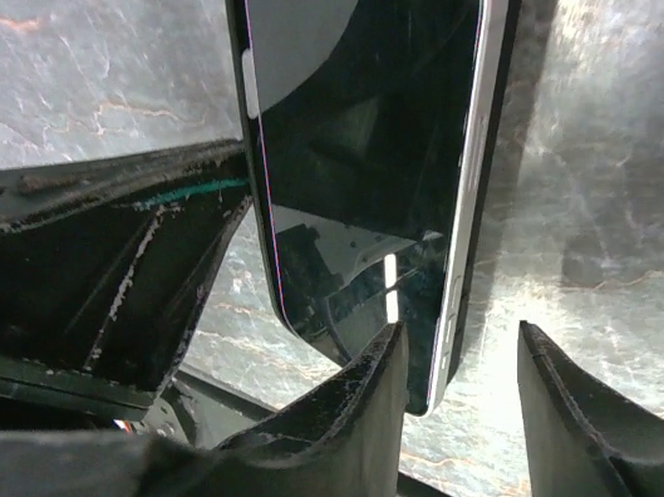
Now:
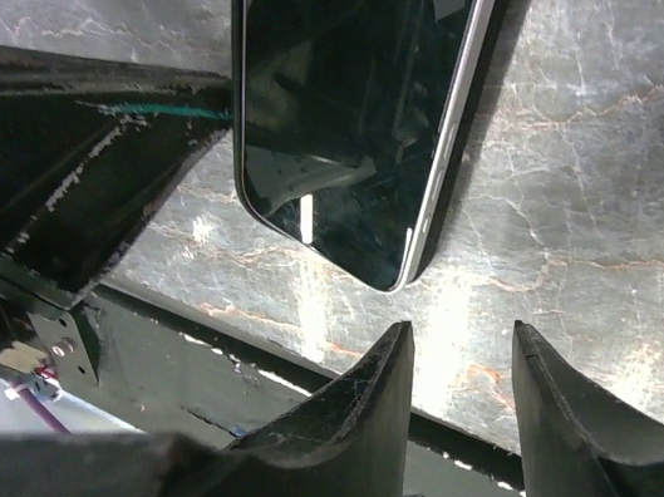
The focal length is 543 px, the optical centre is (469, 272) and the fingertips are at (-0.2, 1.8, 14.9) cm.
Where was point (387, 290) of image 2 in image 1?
[422, 412]
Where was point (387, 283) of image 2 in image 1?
[421, 403]
